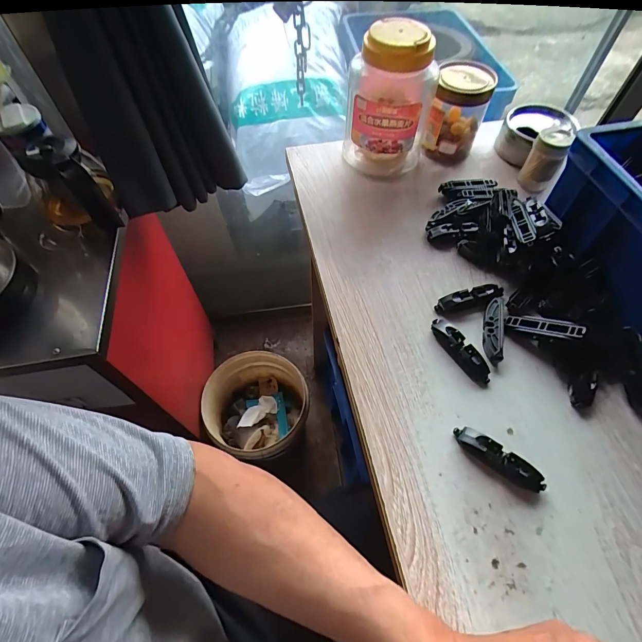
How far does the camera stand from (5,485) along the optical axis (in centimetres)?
19.8

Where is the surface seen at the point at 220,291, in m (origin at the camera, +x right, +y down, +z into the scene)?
(-0.393, -0.116, 1.421)

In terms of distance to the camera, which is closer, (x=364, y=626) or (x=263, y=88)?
(x=364, y=626)

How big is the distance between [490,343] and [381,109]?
325mm

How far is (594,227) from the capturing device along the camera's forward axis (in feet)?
1.306

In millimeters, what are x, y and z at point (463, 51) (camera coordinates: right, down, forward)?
(441, -832, 1117)

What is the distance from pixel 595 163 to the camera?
0.372 metres

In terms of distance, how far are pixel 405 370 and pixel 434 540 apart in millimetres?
156

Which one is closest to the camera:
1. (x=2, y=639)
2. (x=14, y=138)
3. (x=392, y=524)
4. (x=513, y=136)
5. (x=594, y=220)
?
(x=2, y=639)

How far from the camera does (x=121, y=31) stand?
41.0 centimetres

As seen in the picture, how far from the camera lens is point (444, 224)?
0.472 meters

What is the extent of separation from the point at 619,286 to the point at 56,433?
1.674 feet

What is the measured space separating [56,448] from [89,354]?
10.40 inches

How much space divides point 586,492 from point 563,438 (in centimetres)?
4.7

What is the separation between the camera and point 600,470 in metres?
0.332

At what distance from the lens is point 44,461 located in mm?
216

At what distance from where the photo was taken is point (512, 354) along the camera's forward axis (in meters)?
0.394

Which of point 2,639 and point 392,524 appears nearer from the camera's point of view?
point 2,639

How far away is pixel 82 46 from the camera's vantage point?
0.384m

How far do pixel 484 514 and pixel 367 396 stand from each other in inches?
5.60

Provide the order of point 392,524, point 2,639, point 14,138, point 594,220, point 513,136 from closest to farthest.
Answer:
1. point 2,639
2. point 392,524
3. point 594,220
4. point 14,138
5. point 513,136

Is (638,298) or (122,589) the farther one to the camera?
(638,298)

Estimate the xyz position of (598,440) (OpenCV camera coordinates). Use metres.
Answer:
(0.265, 0.114, 0.346)
